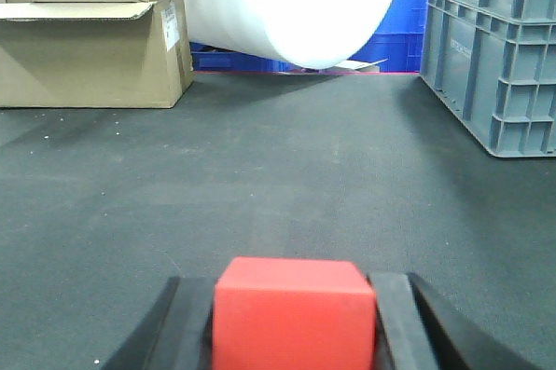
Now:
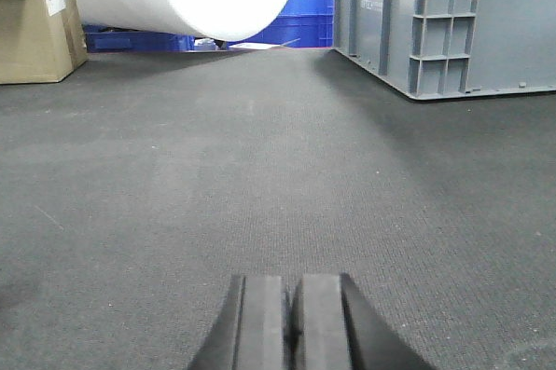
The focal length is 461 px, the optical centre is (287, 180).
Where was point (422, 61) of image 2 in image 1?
[503, 123]
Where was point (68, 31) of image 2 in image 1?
[180, 59]
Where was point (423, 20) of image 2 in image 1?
[508, 85]
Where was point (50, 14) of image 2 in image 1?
[168, 50]
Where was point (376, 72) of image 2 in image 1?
[459, 115]
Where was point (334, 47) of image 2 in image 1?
[421, 75]
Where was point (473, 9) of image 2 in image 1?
out of view
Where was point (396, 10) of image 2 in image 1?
[484, 61]
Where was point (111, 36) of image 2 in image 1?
[214, 56]
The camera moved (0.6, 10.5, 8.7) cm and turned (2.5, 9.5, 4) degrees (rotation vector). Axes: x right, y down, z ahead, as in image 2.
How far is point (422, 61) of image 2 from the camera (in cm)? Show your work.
Match in image 1: (503, 123)
Lens distortion: small
Without the rotation = (503, 123) rotated by (-2.5, -9.5, -4) degrees = (412, 135)
Disparity in y = 135 - 61 = 74 px
Pixels from centre = 135 - 180 = -45 px
Depth = (focal length * move down - pixels from centre * move ahead) / disparity = (461 * 10.5 - (-45) * 8.7) / 74 = (4840.5 - (-391.5)) / 74 = 5232 / 74 = 70.7 cm
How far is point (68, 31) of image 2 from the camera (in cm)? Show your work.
Match in image 1: (180, 59)
Lens distortion: small
Without the rotation = (180, 59) rotated by (-2.5, -9.5, -4) degrees = (89, 85)
Disparity in y = 85 - 31 = 54 px
Pixels from centre = 85 - 180 = -95 px
Depth = (focal length * move down - pixels from centre * move ahead) / disparity = (461 * 10.5 - (-95) * 8.7) / 54 = (4840.5 - (-826.5)) / 54 = 5667 / 54 = 104.9 cm
